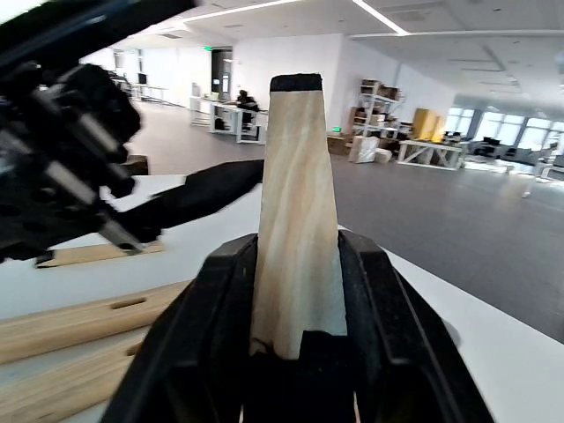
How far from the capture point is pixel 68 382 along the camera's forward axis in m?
0.195

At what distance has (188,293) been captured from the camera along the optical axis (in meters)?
0.062

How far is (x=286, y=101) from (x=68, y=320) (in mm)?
279

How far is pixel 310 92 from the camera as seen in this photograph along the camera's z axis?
0.107m

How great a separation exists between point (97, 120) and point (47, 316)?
225mm

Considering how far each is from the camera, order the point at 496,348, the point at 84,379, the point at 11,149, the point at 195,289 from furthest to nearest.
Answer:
the point at 496,348 → the point at 84,379 → the point at 11,149 → the point at 195,289

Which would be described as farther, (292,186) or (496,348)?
(496,348)

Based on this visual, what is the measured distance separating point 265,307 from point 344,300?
23 mm

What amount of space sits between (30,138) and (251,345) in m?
0.109

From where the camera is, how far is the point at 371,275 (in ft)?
0.210

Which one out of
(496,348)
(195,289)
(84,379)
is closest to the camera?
(195,289)

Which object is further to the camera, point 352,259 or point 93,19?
point 93,19

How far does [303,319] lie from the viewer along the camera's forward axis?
75 mm

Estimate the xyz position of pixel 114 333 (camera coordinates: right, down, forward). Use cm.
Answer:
(-16.7, 10.4, 25.7)

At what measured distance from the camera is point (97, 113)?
132mm

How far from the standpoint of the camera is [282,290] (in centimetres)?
7.9

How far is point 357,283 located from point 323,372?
24mm

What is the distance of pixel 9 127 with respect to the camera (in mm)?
94

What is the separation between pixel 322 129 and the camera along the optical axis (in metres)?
0.100

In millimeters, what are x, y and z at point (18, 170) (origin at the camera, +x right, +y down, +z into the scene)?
(-91, -18, 89)

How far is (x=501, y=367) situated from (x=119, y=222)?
381mm

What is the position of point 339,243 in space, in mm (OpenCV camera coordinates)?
(16, 6, 84)
